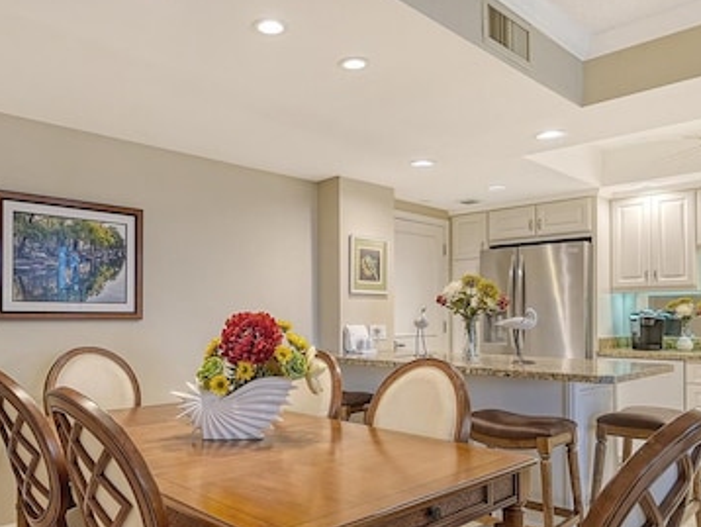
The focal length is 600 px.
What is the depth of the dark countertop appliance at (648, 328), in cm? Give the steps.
Endpoints: (648, 310), (648, 350)
Actual size ≈ 32.3 cm
Size in the image = 350 - 310 = 40 px
Depth = focal length · actual size / size in the image = 600 · 32.3 / 40 = 484.5 cm
